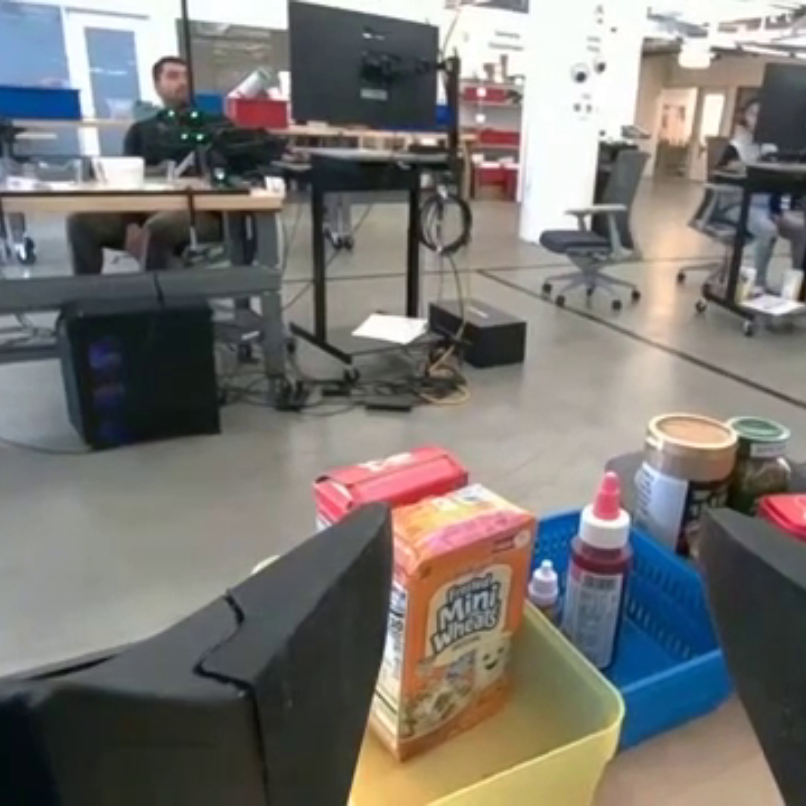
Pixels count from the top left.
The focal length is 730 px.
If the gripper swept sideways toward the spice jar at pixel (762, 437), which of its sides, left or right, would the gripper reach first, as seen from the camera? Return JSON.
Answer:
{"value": "left"}
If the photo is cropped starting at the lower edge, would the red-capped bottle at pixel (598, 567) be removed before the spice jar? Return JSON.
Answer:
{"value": "yes"}
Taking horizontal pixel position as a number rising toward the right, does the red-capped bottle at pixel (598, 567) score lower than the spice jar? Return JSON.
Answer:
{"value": "yes"}
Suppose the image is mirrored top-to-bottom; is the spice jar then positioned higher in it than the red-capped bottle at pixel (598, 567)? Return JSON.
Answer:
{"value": "no"}
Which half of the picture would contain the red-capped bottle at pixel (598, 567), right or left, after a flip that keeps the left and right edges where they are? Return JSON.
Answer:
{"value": "right"}
